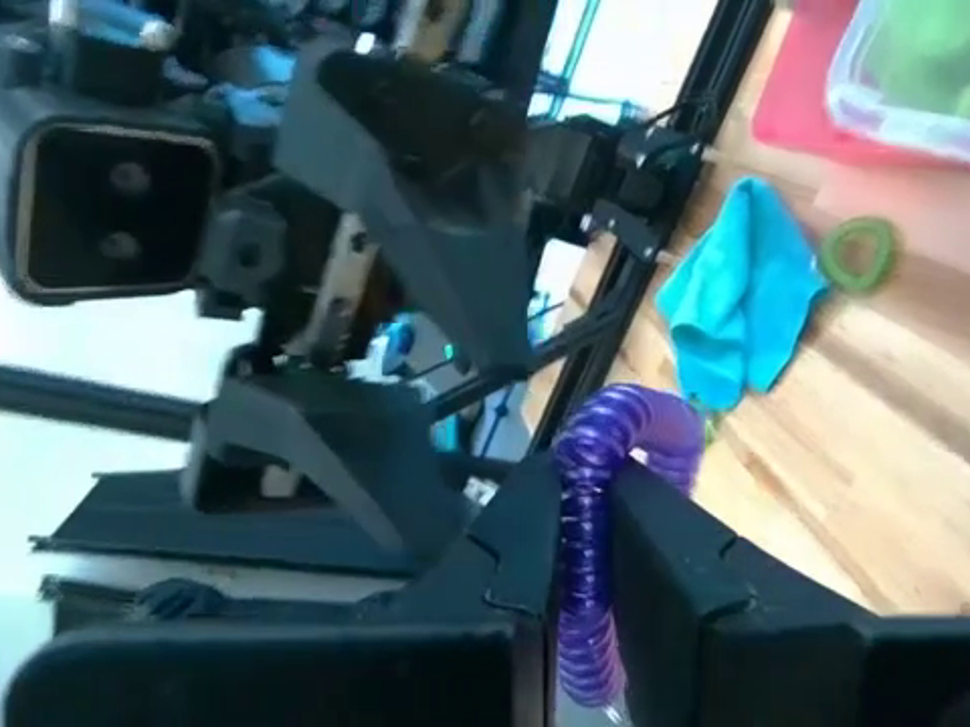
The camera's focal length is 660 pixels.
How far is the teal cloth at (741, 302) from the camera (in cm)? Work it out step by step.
True size ≈ 15.8 cm
Edge pixels: (681, 385), (797, 225)
Size in pixels = √((797 − 681)² + (385 − 225)²) = 198 px
Depth = focal length × true size ÷ size in pixels = 660 × 15.8 ÷ 198 = 52.7 cm
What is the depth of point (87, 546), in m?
2.374
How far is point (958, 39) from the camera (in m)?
0.282
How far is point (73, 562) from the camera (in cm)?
248.5
